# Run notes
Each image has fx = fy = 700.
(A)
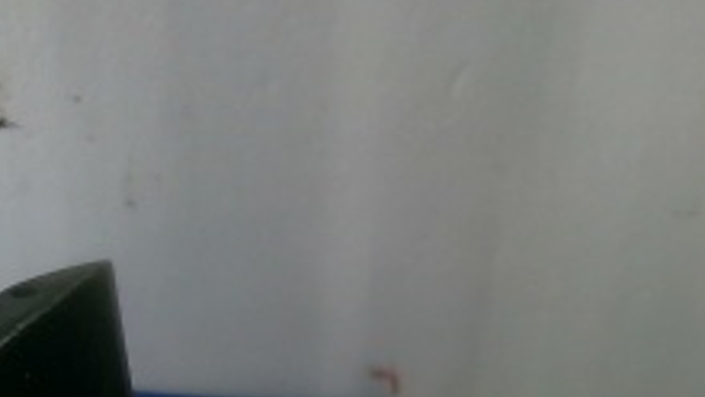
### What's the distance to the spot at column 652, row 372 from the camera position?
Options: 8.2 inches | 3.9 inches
8.2 inches

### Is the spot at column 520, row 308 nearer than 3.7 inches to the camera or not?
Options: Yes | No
No

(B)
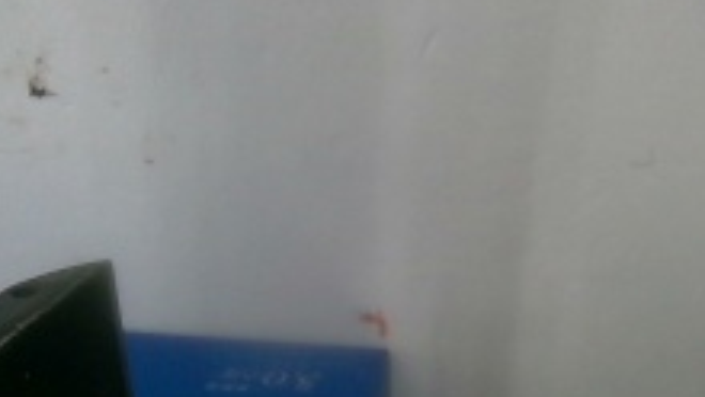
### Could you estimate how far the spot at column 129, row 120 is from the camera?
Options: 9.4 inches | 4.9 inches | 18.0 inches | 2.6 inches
9.4 inches

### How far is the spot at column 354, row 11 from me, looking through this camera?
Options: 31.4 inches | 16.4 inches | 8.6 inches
8.6 inches

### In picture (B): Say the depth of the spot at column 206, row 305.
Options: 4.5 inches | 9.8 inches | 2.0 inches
9.8 inches

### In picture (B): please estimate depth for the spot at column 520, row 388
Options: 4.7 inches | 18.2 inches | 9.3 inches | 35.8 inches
9.3 inches

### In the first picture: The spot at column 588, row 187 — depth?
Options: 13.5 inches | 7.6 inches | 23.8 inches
7.6 inches

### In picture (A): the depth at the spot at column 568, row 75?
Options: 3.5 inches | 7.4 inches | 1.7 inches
7.4 inches

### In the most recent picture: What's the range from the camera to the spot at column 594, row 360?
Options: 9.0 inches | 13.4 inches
9.0 inches

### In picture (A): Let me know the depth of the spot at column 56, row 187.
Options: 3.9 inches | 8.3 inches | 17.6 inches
8.3 inches

